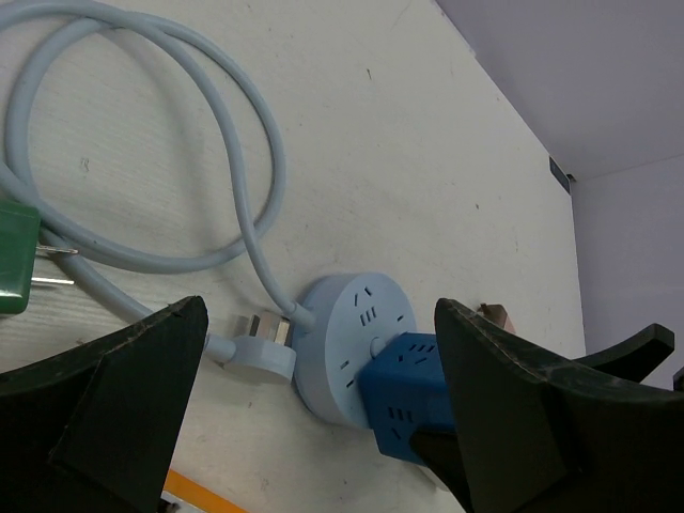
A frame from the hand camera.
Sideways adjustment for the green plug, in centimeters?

11.0 centimeters left

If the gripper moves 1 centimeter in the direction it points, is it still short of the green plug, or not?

yes

